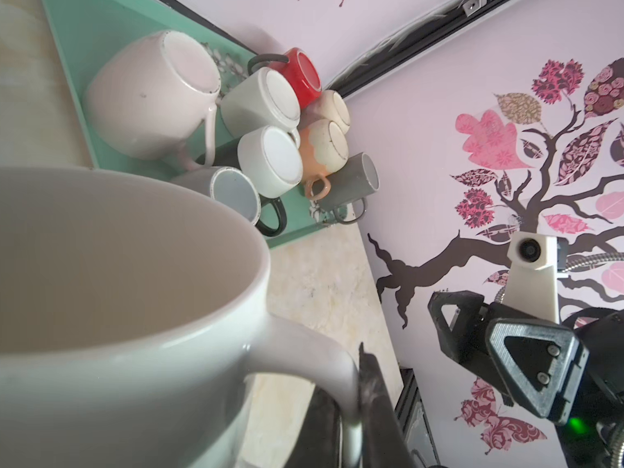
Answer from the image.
**Question:** Looking at this photo, would you say the spot at [251, 151] is nearer to the camera than the spot at [505, 321]? (yes/no)
**Answer:** No

**Question:** The spot at [78, 25] vs the spot at [531, 396], which is nearer the lens?
**Answer:** spot at [531, 396]

**Question:** At what distance from the camera does the spot at [316, 146] appear? Give it in m. Number only.
**Answer:** 0.448

**Question:** Need depth of the spot at [413, 177] from the camera. Give it in m. Number only.
**Answer:** 0.665

**Question:** For this image, is the spot at [504, 366] less than 0.4 metres away from the camera? (yes/no)
**Answer:** Yes

